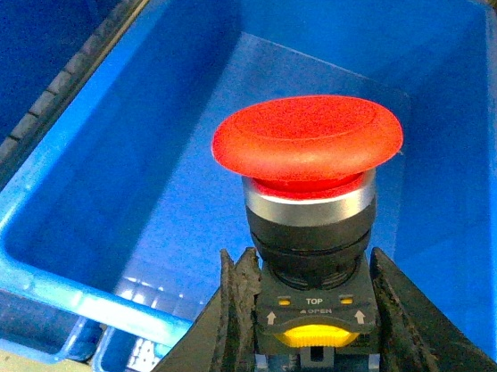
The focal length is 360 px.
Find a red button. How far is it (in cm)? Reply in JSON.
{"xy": [308, 136], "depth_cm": 6.9}
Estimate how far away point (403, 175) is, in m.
0.492
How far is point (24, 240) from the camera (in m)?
0.218
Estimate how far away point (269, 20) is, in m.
0.531
